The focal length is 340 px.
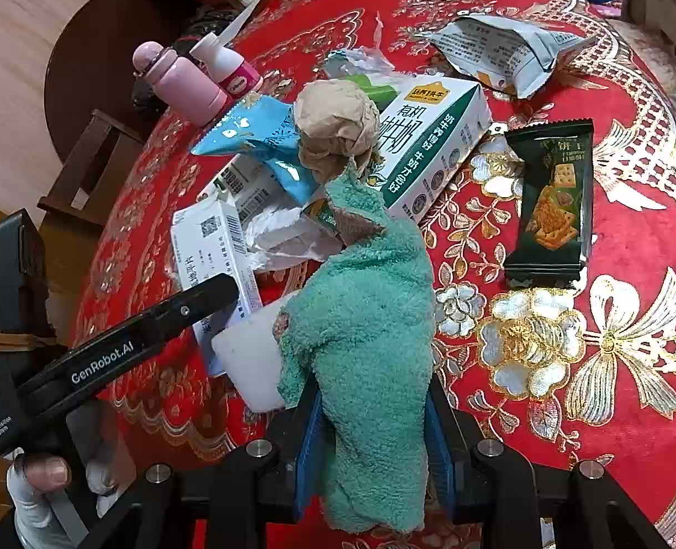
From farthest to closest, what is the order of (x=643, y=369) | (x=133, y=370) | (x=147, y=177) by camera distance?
1. (x=147, y=177)
2. (x=133, y=370)
3. (x=643, y=369)

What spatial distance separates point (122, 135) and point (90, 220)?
1.043ft

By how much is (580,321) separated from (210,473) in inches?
6.02

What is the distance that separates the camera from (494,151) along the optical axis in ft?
0.596

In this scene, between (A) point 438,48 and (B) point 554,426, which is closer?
(B) point 554,426

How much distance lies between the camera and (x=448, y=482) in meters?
0.064

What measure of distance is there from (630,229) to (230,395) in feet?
0.853

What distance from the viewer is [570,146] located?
126 mm

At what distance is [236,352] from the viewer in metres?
0.169

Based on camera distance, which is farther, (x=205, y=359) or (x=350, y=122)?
(x=205, y=359)

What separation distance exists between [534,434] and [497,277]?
76 millimetres

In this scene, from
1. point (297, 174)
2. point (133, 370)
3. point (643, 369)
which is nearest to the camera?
point (643, 369)

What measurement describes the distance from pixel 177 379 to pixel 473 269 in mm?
239

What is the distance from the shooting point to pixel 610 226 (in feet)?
0.423

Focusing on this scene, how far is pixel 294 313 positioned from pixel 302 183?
0.114 metres

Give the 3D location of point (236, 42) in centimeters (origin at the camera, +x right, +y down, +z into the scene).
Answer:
(-25.8, -56.9, 66.9)

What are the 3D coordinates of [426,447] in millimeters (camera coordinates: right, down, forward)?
(28, 56, 98)

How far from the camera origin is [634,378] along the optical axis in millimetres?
99

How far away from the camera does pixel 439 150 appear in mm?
166

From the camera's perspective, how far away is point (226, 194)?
227mm

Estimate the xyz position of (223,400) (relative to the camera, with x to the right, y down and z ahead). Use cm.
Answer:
(-8.0, 8.6, 21.6)

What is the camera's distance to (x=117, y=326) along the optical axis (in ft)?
0.414

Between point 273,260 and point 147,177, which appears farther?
point 147,177
